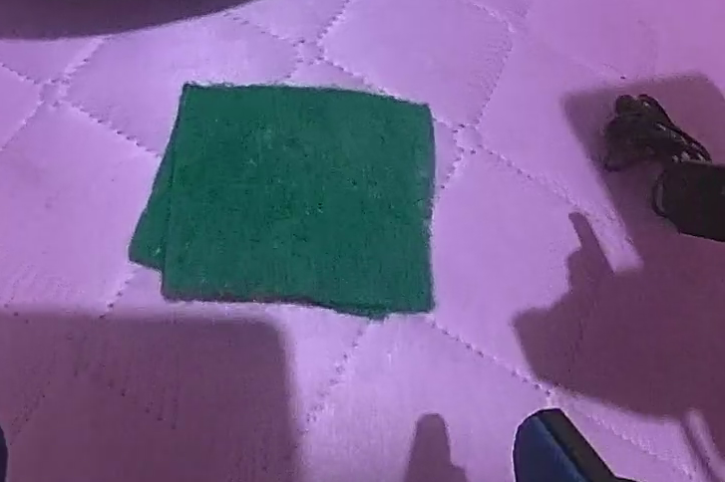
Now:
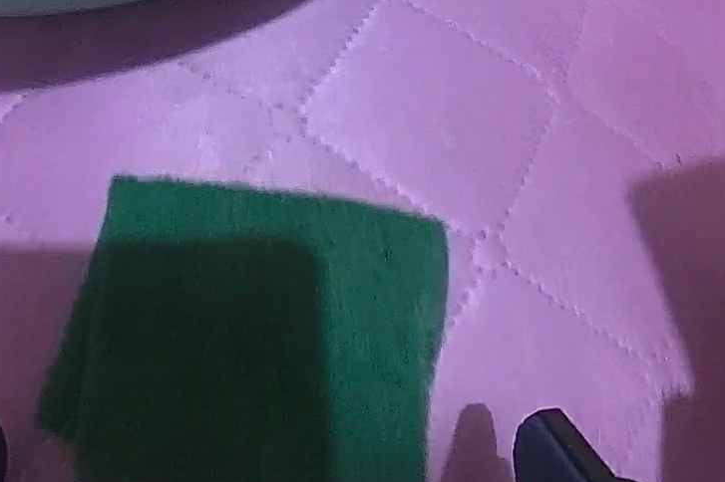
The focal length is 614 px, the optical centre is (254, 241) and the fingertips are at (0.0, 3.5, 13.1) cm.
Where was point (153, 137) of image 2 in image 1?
[207, 64]
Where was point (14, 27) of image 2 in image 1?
out of view
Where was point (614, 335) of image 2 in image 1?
[576, 203]
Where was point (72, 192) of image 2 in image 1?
[149, 101]
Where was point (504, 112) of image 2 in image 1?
[475, 42]
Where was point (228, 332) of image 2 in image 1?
[274, 182]
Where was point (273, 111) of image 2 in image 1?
[297, 44]
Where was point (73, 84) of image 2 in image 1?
[142, 30]
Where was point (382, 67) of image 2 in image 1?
[378, 14]
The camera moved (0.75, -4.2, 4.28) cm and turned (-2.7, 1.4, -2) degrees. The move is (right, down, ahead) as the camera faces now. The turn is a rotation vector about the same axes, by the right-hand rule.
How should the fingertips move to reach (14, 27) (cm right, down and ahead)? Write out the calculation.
Match in image 1: out of view, so can't triangulate
Depth by eye ≈ 15.6 cm
Right of the camera ≈ -6.8 cm
Down from the camera ≈ -6.0 cm
From the fingertips = (right, down, depth) − fingertips = (-6.8, -6.0, 15.6) − (0.0, 3.5, 13.1) = (-6.8, -9.5, 2.5) cm
Between the fingers? no
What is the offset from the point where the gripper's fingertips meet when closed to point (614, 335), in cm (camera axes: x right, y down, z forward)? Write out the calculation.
Match in image 1: (576, 203)
Lens distortion: too large to triangulate
Depth by eye ≈ 13.7 cm
Right of the camera ≈ 9.3 cm
Down from the camera ≈ 2.4 cm
From the fingertips = (right, down, depth) − fingertips = (9.3, 2.4, 13.7) − (0.0, 3.5, 13.1) = (9.3, -1.1, 0.6) cm
Between the fingers? no
